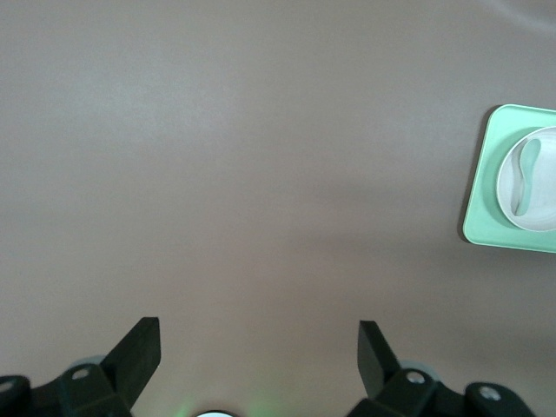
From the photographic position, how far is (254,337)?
681 millimetres

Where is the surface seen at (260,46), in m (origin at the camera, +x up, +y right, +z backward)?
(0.286, -0.035, -0.577)

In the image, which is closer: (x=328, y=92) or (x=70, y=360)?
(x=328, y=92)

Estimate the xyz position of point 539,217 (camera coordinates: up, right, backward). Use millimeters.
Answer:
(-10, 498, -642)

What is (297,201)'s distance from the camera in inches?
24.87

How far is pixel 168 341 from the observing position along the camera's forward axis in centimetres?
67.4

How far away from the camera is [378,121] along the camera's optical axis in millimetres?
612

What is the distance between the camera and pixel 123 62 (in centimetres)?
57.1

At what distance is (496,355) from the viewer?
718 millimetres

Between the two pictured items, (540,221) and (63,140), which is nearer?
(63,140)

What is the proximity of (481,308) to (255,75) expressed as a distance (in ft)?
2.12

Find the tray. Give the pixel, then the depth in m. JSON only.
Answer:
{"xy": [482, 200], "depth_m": 0.644}

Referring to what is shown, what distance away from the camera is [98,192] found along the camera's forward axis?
610mm

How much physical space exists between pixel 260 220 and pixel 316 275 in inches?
6.18

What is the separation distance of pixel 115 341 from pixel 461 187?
0.75 metres

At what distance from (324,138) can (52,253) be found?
21.68 inches

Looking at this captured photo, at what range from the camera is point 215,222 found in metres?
0.63
